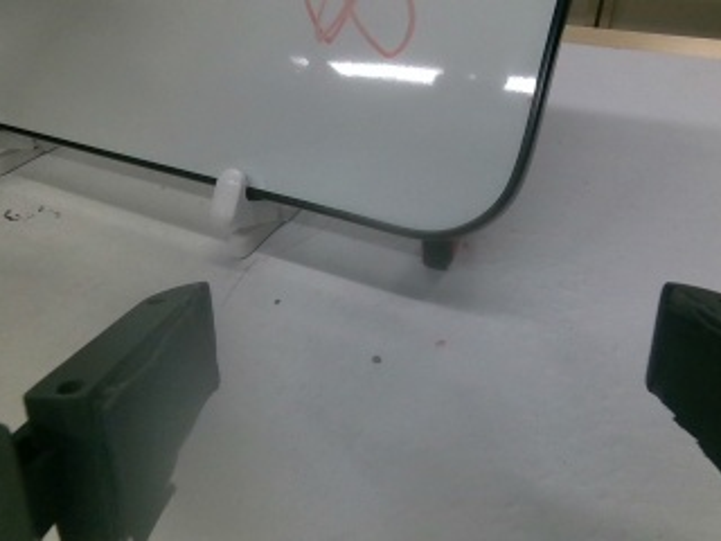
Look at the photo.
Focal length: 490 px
1. Could you estimate how far the surface at <562, 109> is from the camera? [inches] Roughly is fine.
10 in.
2. Is the surface at <487, 113> nearer to the point the photo was taken from than the surface at <584, 134>?
Yep.
3. Let me know the depth of the surface at <230, 305>. [inches] Roughly is fine.
7 in.
4. What is the depth value of the surface at <679, 154>? [inches] Roughly is fine.
9 in.
5. What distance is the surface at <661, 77> from the camera at? [inches] Roughly is fine.
11 in.
